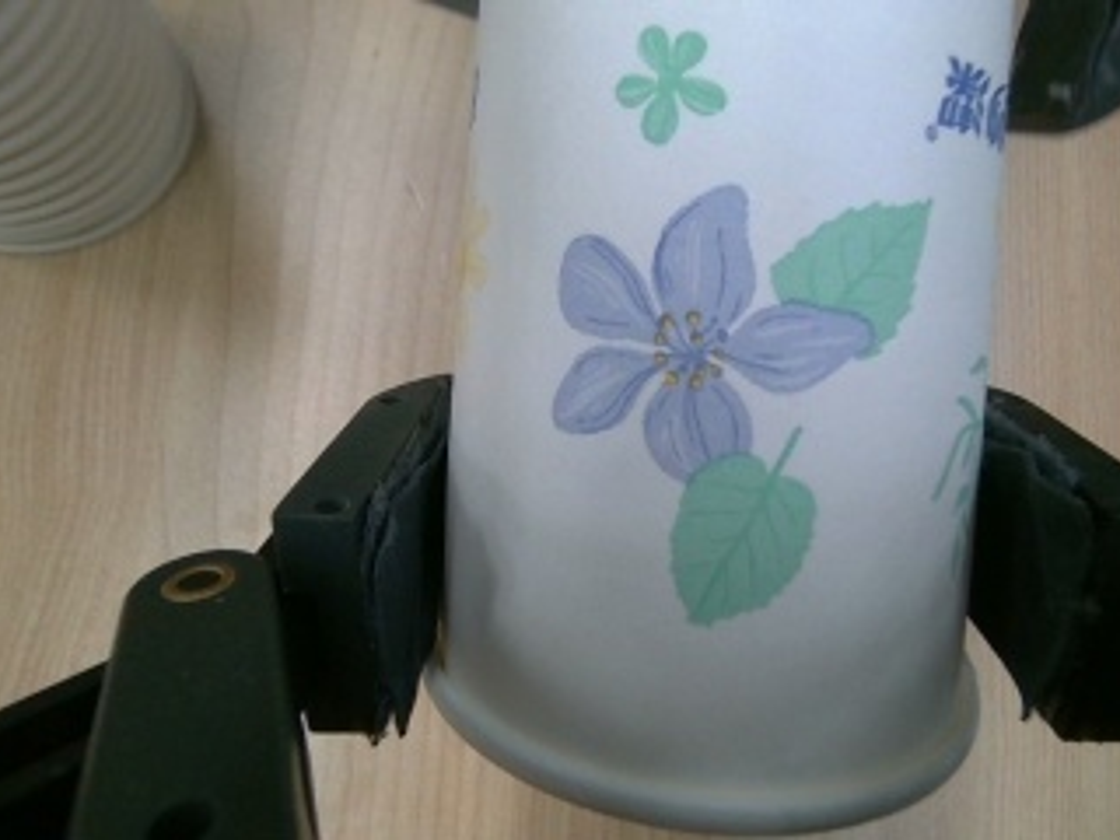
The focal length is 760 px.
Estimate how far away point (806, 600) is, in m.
0.07
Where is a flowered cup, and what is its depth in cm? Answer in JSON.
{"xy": [740, 152], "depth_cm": 6.4}
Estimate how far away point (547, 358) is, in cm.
7.1
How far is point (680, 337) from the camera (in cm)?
6.7
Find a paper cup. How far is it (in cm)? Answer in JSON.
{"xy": [33, 96], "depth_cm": 14.1}
